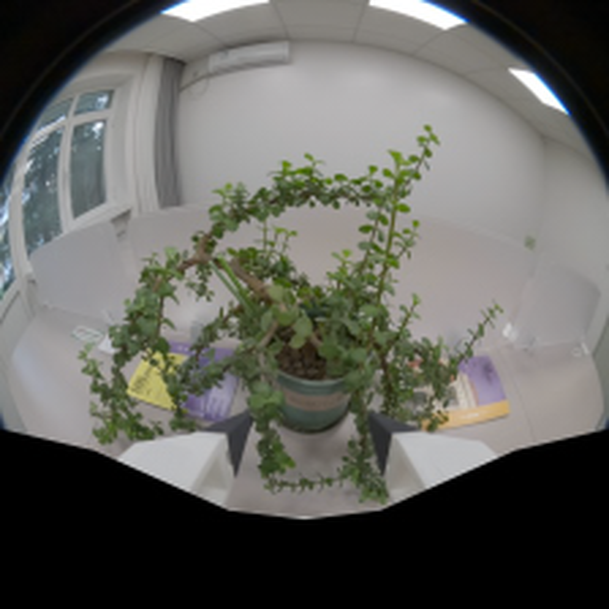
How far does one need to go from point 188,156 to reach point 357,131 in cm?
144.7

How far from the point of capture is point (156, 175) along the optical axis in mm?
1485

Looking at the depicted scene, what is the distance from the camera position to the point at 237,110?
53.51 inches

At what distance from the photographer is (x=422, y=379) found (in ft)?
1.069

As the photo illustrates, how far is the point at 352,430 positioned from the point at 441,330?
0.290 m

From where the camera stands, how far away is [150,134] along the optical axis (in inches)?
47.34

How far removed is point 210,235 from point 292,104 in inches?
72.08

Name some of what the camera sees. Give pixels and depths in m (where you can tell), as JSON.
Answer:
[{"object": "white table", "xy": [55, 381]}, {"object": "green striped ceramic pot", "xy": [311, 365], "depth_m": 0.326}]

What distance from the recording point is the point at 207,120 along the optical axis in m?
1.406

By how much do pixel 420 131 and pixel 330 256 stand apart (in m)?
1.832

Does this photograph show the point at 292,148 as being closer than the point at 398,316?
No

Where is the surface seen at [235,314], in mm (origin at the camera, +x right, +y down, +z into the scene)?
(-100, 11, 331)

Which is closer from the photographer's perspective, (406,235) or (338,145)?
(406,235)

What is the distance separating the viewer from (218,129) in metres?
1.465

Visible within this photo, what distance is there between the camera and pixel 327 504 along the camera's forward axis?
260mm

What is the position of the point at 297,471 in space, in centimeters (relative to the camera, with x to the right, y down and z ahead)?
(-1.1, 26.0, 30.7)

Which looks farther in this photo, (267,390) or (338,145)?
(338,145)

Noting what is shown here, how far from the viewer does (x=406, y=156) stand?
4.900ft
